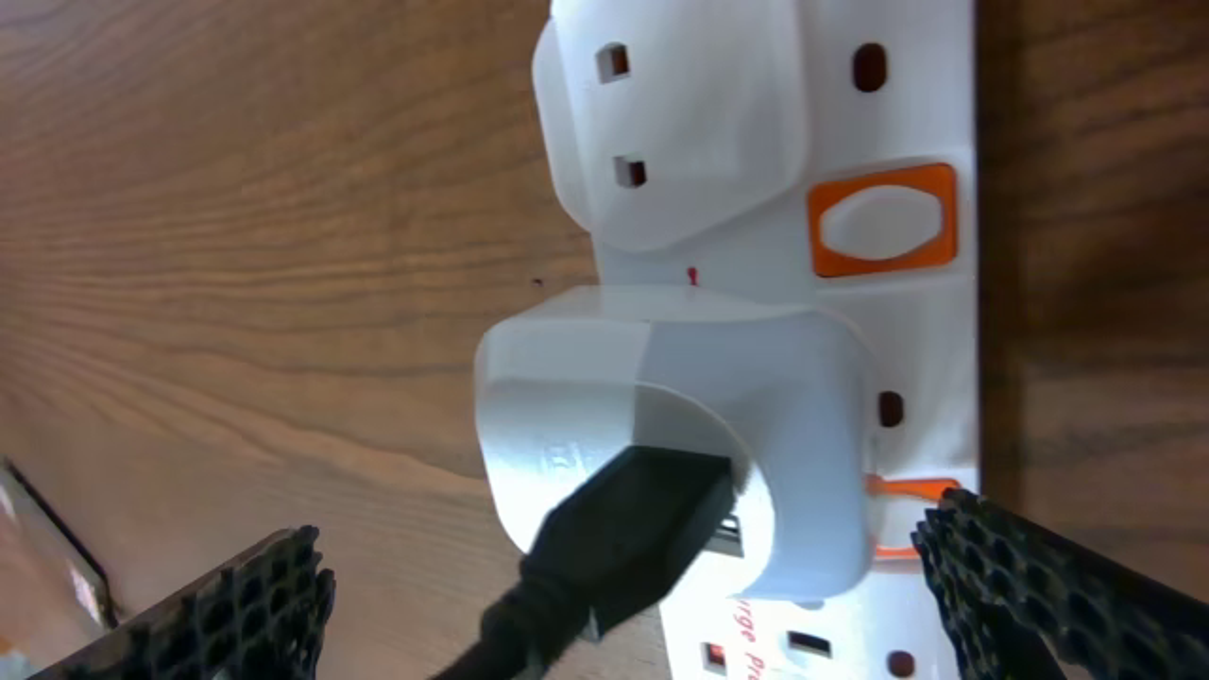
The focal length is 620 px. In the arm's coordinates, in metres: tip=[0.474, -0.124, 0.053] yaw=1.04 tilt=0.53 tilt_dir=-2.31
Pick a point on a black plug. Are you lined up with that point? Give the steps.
Black plug: pixel (624, 537)
Going straight down, the gripper lands at: (733, 408)
Offset right in the picture: about 0.013 m (as if seen from straight overhead; perspective puts the point's pixel left of the landing spot)
Offset up in the picture: about 0.020 m (as if seen from straight overhead; perspective puts the point's pixel below the landing spot)
Picture right, in the arm's axes = (cos(yaw), sin(yaw)) = (cos(1.04), sin(1.04)) = (0.506, 0.862)
Picture up, in the arm's axes = (-sin(yaw), cos(yaw)) = (-0.862, 0.506)
Move = offset right * picture right + offset up * picture up = 0.013 * (0.506, 0.862) + 0.020 * (-0.862, 0.506) = (-0.011, 0.021) m
Goal = tip + move = (0.474, -0.124) + (-0.011, 0.021) = (0.463, -0.103) m
Length of the move = sqrt((-0.011)^2 + 0.021^2) = 0.024 m
Lined up (within 0.02 m)? 0.024 >= 0.02, so no
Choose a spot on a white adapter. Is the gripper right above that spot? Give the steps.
White adapter: pixel (758, 121)
Going straight down, the gripper lands at: (733, 408)
Offset right in the picture: about 0.010 m
Offset up in the picture: about 0.065 m
Picture right, in the arm's axes = (cos(yaw), sin(yaw)) = (cos(1.04), sin(1.04)) = (0.506, 0.862)
Picture up, in the arm's axes = (-sin(yaw), cos(yaw)) = (-0.862, 0.506)
Move = offset right * picture right + offset up * picture up = 0.010 * (0.506, 0.862) + 0.065 * (-0.862, 0.506) = (-0.051, 0.042) m
Goal = tip + move = (0.474, -0.124) + (-0.051, 0.042) = (0.423, -0.082) m
Length of the move = sqrt((-0.051)^2 + 0.042^2) = 0.066 m
Lined up (within 0.02 m)? 0.066 >= 0.02, so no
